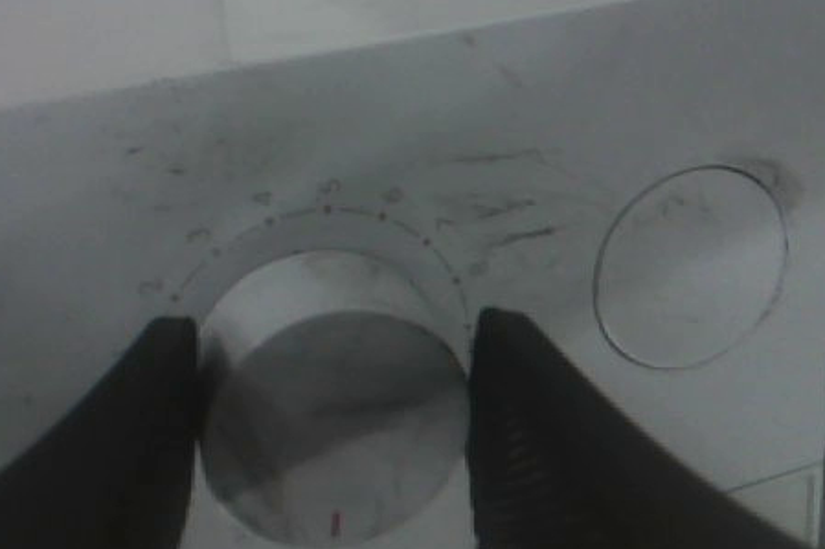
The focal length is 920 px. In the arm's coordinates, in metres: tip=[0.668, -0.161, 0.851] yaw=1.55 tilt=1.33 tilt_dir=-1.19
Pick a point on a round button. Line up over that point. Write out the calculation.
Round button: at (693, 268)
Where the gripper would land: (332, 379)
Gap right in the image ≈ -0.012 m (measured parallel to the ground, though from here the point appears right of the landing spot)
Gap up in the image ≈ -0.010 m (measured parallel to the ground, though from here the point appears above the landing spot)
Image right, in the arm's axes = (cos(yaw), sin(yaw)) = (cos(1.55), sin(1.55)) = (0.021, 1.000)
Image up, in the arm's axes = (-sin(yaw), cos(yaw)) = (-1.000, 0.021)
Move = gap right × image right + gap up × image up = -0.012 × (0.021, 1.000) + (-0.010) × (-1.000, 0.021) = (0.010, -0.012) m
Target = tip + move = (0.668, -0.161) + (0.010, -0.012) = (0.678, -0.173) m
Distance to move = √(0.010² + (-0.012)²) = 0.016 m
Lined up before the move (within 0.02 m)? 0.016 < 0.02, so yes
